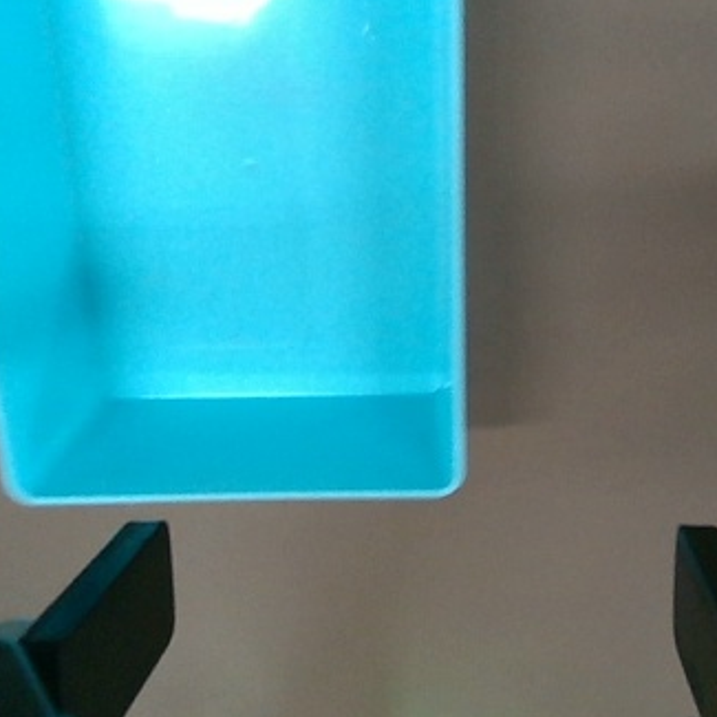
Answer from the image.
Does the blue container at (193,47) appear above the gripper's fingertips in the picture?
Yes
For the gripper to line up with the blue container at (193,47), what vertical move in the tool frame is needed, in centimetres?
14.8 cm up
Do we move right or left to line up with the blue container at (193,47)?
Left
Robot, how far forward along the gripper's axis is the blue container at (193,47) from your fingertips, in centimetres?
32.8 cm
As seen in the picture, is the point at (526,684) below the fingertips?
Yes
